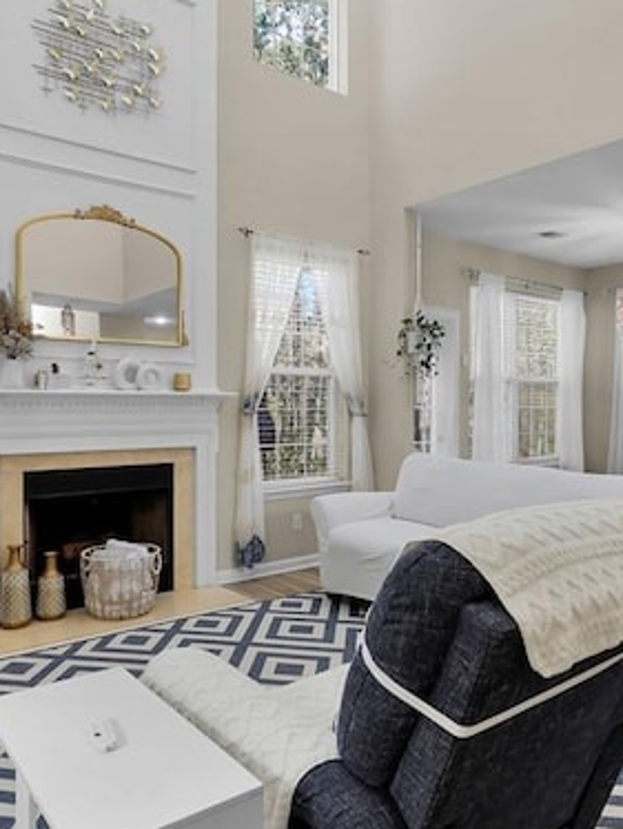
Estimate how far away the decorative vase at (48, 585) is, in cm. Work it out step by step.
Edges: (51, 550), (50, 621)
Physical size ≈ 39.6 cm
Apparent size = sqrt((51 - 50)^2 + (621 - 550)^2) = 71 px
Focal length ≈ 670 px
Depth = focal length * physical size / apparent size = 670 * 39.6 / 71 = 373.7 cm
